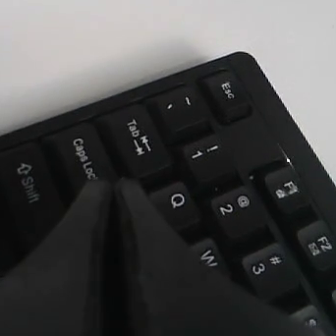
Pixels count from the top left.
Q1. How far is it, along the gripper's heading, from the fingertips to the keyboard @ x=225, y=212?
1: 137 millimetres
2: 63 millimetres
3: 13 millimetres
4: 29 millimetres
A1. 4

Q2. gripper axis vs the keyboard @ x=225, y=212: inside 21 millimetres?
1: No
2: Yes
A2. 1

